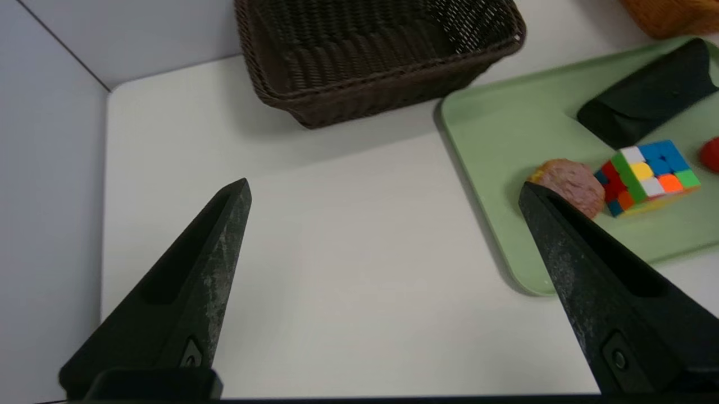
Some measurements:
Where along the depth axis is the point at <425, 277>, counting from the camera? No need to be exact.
376 mm
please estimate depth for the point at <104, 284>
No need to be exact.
390 mm
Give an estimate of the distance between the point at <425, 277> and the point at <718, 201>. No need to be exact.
334 mm
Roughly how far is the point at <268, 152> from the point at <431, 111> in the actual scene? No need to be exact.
213 mm
